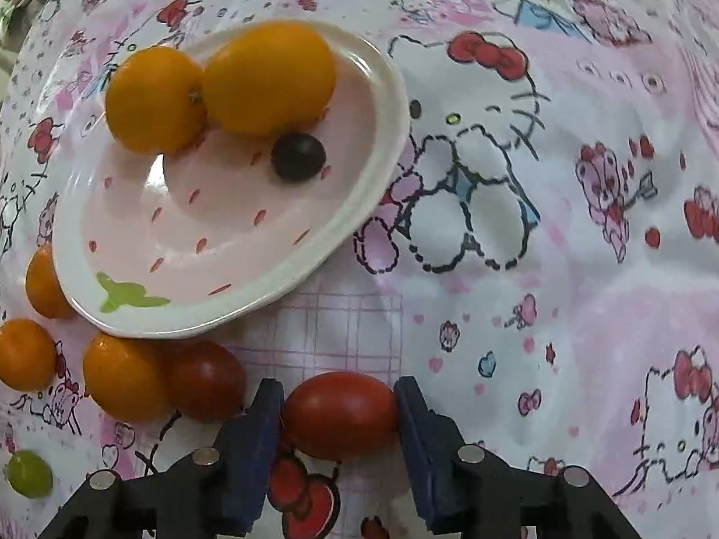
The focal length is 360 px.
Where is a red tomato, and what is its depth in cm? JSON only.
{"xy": [338, 415], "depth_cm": 10.6}
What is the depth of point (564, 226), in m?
0.117
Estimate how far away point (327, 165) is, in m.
0.154
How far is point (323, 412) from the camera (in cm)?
10.7
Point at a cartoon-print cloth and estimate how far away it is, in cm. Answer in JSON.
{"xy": [587, 255], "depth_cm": 11.6}
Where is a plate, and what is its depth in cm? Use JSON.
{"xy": [169, 245], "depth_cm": 16.3}
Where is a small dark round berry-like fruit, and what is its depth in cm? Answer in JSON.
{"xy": [299, 155], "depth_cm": 14.9}
